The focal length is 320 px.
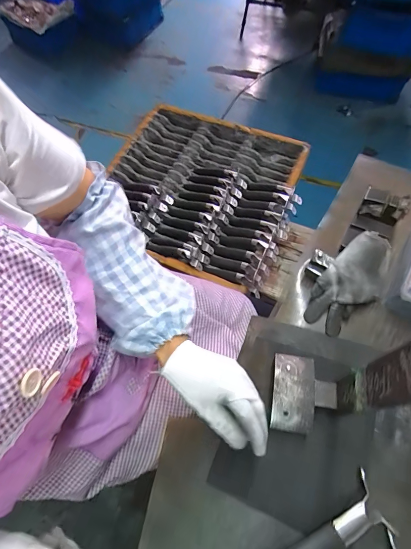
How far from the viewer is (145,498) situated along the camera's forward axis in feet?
3.535

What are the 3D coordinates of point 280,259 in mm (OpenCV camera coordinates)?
(237, -49, 998)

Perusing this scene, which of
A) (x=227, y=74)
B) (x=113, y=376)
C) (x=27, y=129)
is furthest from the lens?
(x=227, y=74)

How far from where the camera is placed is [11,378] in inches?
8.06

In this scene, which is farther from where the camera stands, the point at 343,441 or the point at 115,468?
the point at 115,468

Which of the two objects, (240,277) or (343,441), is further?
(240,277)

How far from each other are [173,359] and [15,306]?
0.630 ft

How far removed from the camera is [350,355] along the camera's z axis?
45.5 centimetres

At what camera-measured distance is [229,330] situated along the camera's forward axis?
0.592 meters

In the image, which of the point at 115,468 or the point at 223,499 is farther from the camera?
the point at 115,468

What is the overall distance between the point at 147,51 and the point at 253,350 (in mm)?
2624

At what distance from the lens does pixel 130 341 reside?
0.368 m

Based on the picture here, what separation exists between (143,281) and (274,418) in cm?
23.5

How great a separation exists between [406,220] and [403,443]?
367mm

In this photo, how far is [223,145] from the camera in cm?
103.9

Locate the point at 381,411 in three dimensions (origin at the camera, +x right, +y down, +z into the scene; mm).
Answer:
(235, 183, 422)

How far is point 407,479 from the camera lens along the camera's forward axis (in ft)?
1.282

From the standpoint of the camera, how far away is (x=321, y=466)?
40.1 cm

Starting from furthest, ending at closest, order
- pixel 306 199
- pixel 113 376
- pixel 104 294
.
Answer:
pixel 306 199 → pixel 113 376 → pixel 104 294

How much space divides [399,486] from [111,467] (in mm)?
378

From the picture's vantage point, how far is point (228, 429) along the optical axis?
335mm

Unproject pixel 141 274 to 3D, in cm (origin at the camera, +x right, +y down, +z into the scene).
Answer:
(-7.9, 0.0, 38.7)

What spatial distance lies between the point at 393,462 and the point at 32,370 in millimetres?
435
